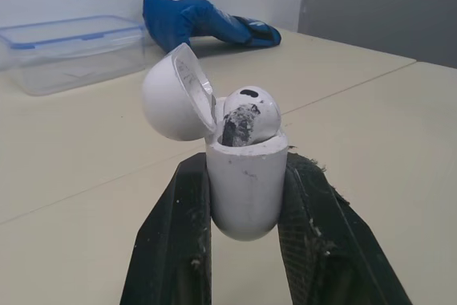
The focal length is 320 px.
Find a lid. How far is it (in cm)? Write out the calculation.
Position in the image: (47, 31)
Endpoints: (1, 39), (138, 23)
Apparent span = √((138 − 1)² + (39 − 23)²) = 138 px
Real span ≈ 20.2 cm
Depth = focal length × real span ÷ apparent span = 320 × 20.2 ÷ 138 = 46.8 cm
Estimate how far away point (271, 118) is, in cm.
7.4
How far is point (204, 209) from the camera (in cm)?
6.5
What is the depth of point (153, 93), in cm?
6.7
